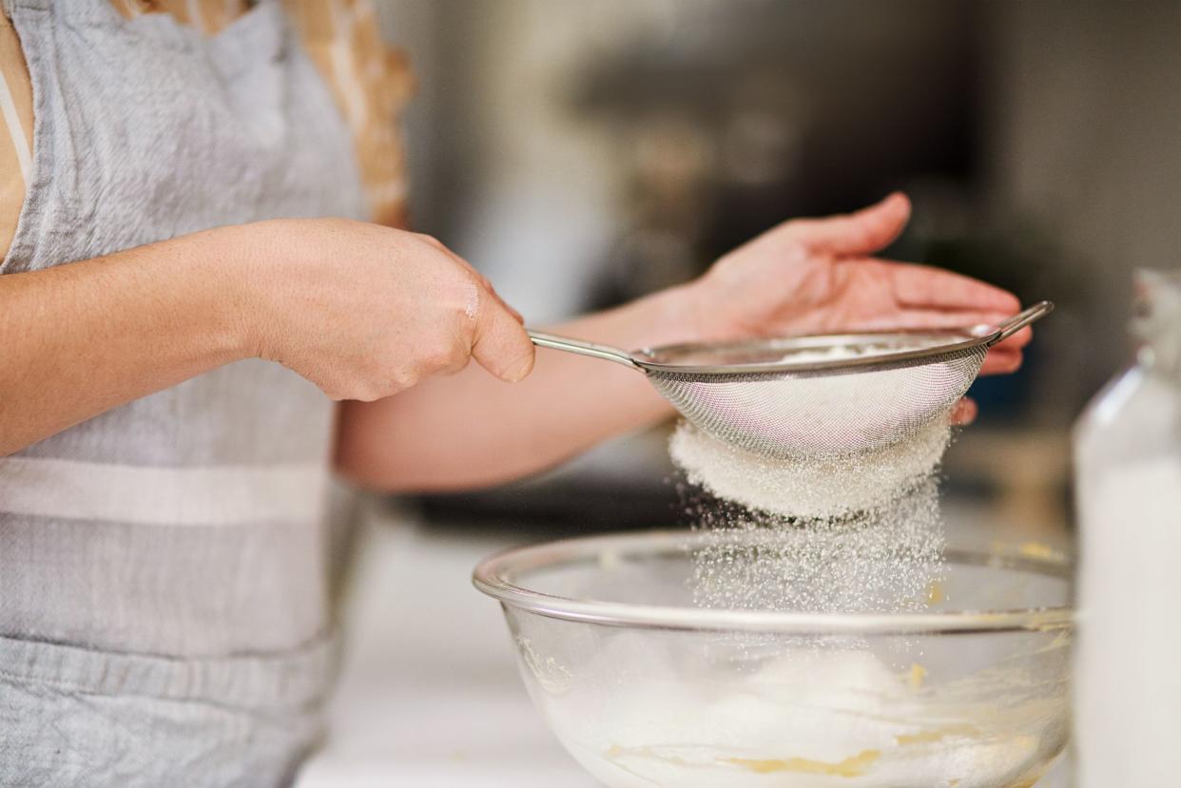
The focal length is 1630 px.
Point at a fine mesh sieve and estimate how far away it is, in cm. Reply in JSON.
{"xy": [816, 383], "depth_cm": 61.8}
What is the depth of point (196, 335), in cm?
58.4
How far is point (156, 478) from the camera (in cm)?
66.2
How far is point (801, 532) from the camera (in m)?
0.63
